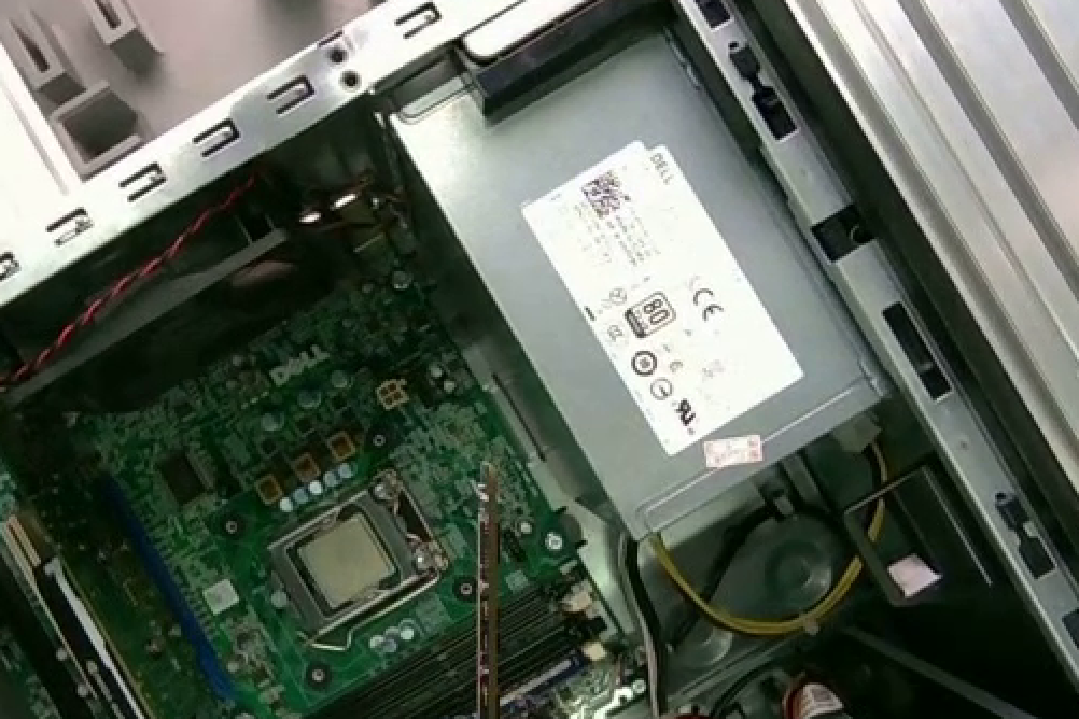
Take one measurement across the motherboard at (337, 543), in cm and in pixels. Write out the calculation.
Physical span ≈ 24.3 cm
Opposite edges: (16, 677), (525, 466)
Apparent span = √((525 − 16)² + (677 − 466)²) = 551 px
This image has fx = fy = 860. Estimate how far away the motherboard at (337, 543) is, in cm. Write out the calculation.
Distance from the camera = focal length × physical span / apparent span = 860 × 24.3 / 551 = 37.9 cm
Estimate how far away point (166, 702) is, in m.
0.314
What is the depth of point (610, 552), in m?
0.378
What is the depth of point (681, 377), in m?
0.229
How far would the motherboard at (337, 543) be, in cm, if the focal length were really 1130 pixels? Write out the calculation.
Distance from the camera = focal length × physical span / apparent span = 1130 × 24.3 / 551 = 49.8 cm
